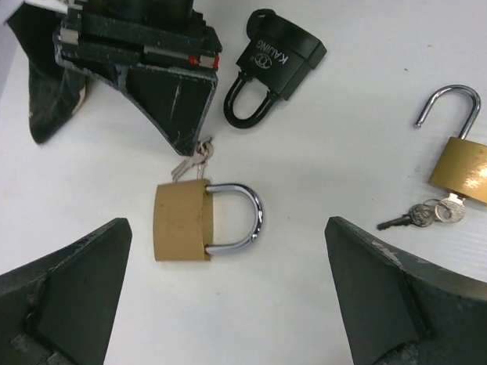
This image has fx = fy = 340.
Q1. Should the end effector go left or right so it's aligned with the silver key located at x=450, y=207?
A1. right

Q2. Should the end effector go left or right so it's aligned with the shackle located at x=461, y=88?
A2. right

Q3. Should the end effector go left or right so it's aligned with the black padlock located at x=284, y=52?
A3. right

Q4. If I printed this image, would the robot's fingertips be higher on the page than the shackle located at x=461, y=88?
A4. no

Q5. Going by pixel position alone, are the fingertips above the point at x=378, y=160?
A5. no

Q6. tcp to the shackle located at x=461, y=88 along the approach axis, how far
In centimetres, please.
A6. ~9.8 cm

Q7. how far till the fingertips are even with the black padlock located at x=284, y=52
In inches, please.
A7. ~5.9 in

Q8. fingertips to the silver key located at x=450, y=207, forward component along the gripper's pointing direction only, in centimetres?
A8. ~3.5 cm

